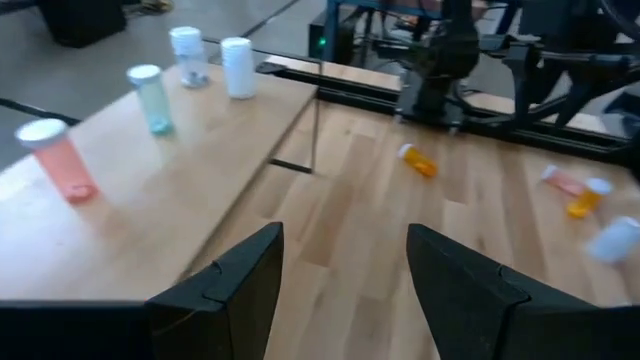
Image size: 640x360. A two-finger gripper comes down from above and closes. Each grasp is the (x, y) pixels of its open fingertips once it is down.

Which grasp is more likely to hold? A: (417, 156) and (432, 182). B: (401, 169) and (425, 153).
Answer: B

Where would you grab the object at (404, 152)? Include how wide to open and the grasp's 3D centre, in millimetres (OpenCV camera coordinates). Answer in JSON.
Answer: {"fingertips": [[396, 150], [439, 176]], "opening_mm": 85, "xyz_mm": [157, -32, 536]}

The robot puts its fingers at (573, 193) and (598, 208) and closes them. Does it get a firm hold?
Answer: Yes

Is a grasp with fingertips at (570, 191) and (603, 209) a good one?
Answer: Yes

